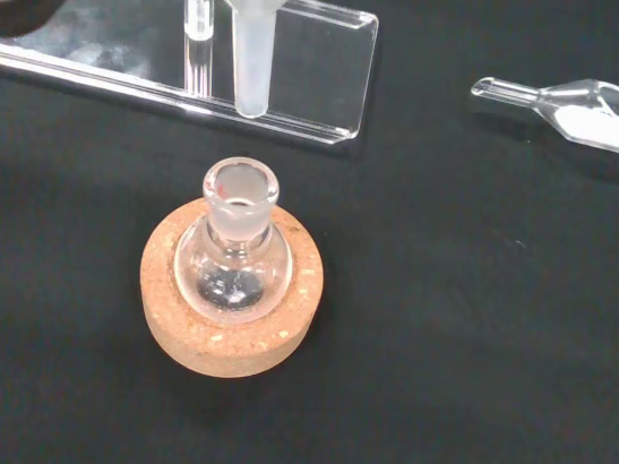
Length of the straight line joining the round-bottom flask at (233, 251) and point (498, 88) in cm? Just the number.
21.3

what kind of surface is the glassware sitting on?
It's sitting on a plain, dark, nearly black surface.

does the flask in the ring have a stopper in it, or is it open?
open, no stopper

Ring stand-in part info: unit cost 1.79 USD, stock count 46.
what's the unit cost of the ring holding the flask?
The ring's unit cost is 1.79 USD.

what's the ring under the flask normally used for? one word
Support

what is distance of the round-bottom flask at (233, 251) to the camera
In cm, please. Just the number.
26.9

